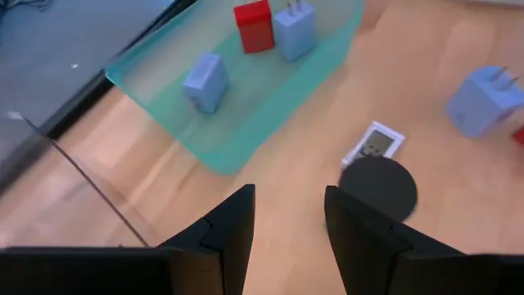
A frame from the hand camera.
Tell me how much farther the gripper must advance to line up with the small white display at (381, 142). Approximately 16.1 cm.
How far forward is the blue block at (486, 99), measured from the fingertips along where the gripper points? 14.3 cm from the fingertips.
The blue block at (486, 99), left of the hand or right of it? Right, judging by the image.
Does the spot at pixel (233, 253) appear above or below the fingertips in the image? The spot at pixel (233, 253) appears below the fingertips in the image.
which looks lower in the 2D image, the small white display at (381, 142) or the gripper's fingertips In the 2D image, the gripper's fingertips appear lower than the small white display at (381, 142).
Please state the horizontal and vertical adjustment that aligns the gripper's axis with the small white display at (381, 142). Shift 10.9 cm to the right and 2.9 cm down.
